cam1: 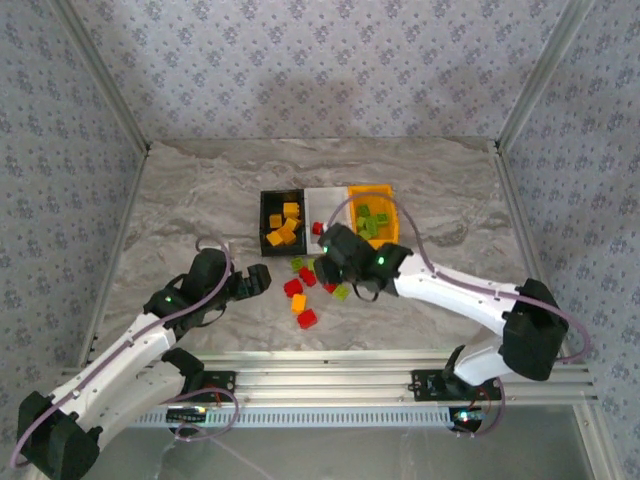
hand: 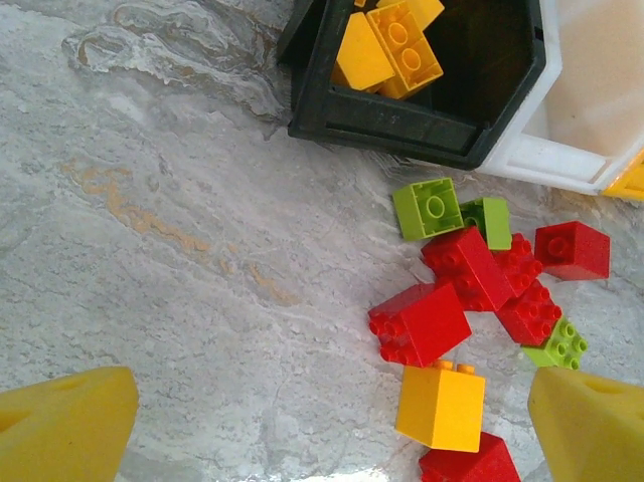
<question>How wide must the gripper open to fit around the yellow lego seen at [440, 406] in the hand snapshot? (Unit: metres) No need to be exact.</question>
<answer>I'd say 0.04 metres.</answer>
